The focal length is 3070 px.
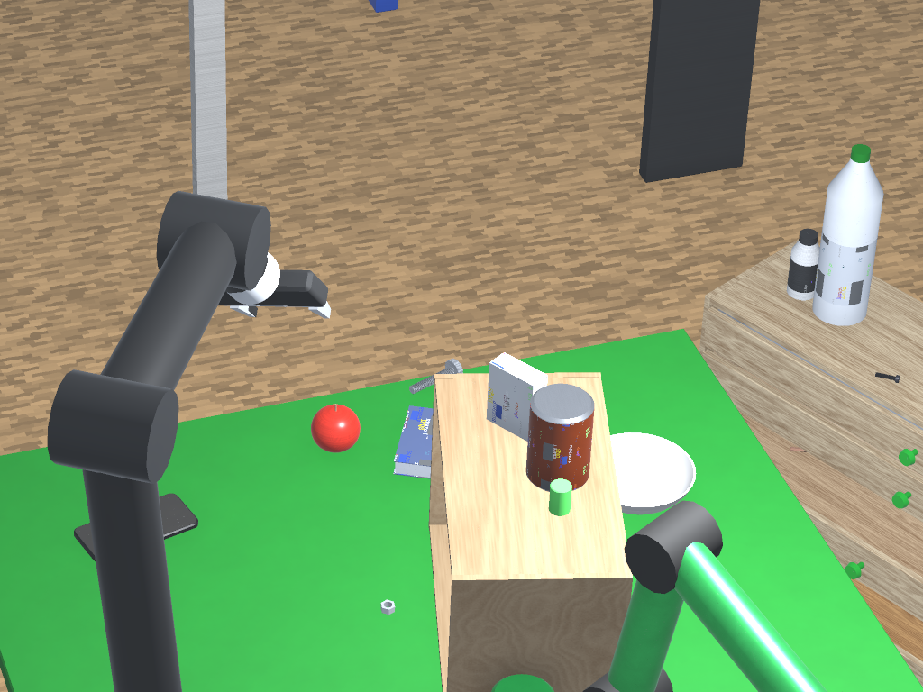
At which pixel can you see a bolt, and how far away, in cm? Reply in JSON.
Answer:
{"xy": [429, 380], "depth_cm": 408.8}

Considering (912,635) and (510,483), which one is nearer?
(510,483)

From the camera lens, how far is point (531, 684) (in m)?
3.496

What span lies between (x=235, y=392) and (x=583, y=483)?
197.2 cm

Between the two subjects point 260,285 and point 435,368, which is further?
point 435,368

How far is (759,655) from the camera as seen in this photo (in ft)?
10.073

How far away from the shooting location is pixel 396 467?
3.952 m

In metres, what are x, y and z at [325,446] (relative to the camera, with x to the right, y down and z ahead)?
(-0.175, 0.130, 3.963)

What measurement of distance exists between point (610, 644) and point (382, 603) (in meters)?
0.360

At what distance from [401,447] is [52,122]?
7.738 feet

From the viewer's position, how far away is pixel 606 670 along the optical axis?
139.04 inches

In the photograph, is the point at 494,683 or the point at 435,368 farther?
the point at 435,368

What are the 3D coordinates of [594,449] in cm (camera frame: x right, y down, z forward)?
(15.7, 12.2, 362.8)

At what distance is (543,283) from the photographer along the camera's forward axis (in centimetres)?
575.6

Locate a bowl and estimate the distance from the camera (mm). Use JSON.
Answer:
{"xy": [650, 472], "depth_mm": 3969}

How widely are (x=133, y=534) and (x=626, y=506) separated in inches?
37.32

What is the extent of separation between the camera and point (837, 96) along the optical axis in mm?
6313

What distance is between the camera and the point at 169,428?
9.916 ft

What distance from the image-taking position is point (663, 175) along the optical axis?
6034 mm
